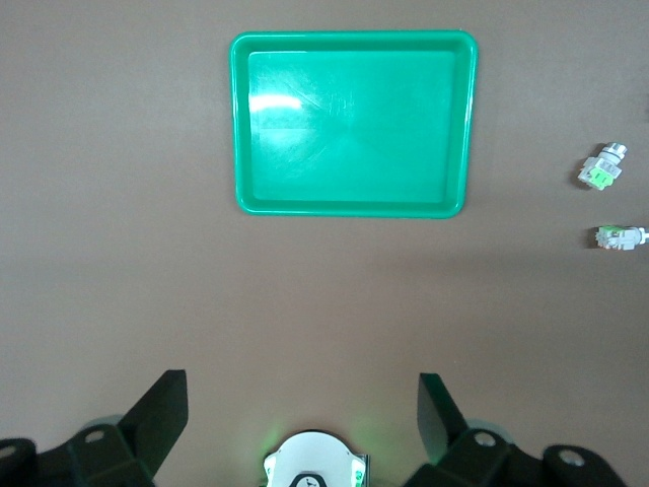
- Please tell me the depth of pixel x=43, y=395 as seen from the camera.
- 73.3 cm.
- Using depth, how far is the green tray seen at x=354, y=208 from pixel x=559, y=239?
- 32.3 cm.
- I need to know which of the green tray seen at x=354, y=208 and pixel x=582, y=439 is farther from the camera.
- Pixel x=582, y=439.
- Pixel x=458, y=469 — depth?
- 8.9 cm.
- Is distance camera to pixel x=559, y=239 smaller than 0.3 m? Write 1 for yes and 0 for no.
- 0
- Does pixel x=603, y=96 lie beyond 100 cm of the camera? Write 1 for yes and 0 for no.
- 0
